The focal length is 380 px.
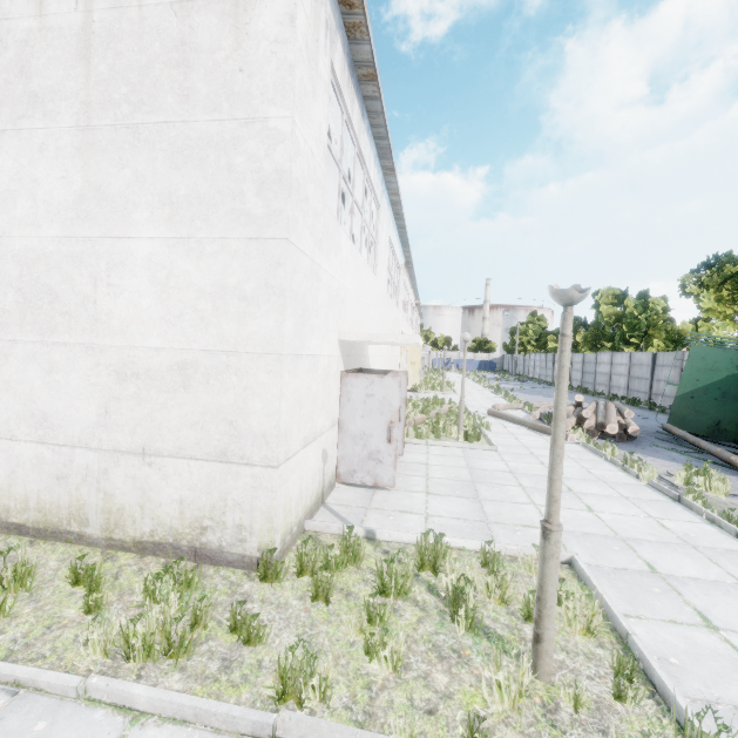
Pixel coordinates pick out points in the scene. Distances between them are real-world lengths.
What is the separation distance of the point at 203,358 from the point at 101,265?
180 cm

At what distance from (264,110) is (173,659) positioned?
5.56 m

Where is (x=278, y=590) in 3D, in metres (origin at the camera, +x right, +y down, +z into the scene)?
(-1.00, 2.46, 4.18)

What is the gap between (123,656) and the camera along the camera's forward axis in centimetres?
314

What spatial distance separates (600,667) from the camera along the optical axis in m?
3.36

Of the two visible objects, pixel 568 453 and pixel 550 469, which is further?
pixel 568 453

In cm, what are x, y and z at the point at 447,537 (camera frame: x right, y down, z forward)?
(111, 238, 530)

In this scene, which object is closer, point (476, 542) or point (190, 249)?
point (190, 249)

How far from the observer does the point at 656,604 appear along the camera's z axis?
4.27 metres

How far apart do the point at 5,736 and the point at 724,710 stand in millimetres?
5294

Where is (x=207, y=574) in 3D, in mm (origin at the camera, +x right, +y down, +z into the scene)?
(-1898, 2407, 4417)

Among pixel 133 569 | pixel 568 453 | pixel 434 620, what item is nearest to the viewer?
pixel 434 620

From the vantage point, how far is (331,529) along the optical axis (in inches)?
217

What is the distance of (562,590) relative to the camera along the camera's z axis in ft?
13.5

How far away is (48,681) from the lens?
9.19ft

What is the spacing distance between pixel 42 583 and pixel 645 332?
3712 cm

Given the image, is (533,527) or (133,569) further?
(533,527)

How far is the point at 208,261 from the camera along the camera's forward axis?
4.47 m

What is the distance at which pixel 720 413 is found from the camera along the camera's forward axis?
13865mm

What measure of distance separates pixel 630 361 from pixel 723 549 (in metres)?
27.0

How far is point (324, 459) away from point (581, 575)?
13.2ft

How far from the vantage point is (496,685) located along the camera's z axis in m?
2.87

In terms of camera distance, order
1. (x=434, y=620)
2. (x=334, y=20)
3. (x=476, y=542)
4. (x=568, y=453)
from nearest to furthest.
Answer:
(x=434, y=620), (x=476, y=542), (x=334, y=20), (x=568, y=453)
